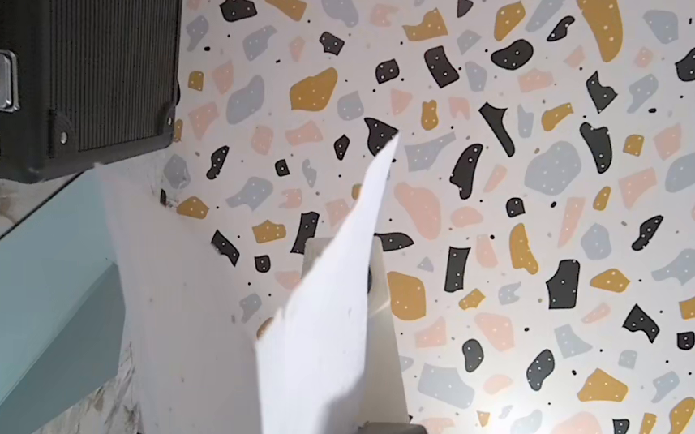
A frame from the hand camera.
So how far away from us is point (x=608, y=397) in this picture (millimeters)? 684 millimeters from the camera.
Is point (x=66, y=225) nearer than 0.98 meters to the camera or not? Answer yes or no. Yes
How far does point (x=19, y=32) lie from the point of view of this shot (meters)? Somewhere near 0.253 meters.
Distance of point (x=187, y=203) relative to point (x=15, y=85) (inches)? That's roughly 15.6 inches.
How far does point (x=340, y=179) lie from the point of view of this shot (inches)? 25.5 inches, roughly.
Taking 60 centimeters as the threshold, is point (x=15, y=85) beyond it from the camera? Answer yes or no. No
